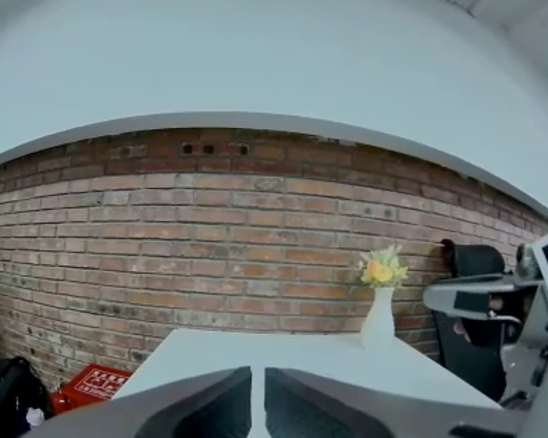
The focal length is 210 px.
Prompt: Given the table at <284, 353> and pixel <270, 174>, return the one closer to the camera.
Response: The table at <284, 353>.

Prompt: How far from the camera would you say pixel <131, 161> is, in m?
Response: 0.684 meters.

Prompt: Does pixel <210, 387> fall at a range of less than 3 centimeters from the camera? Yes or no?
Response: No.

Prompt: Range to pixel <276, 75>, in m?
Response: 0.620 meters.

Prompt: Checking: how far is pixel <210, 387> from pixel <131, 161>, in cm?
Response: 83.9 centimeters.

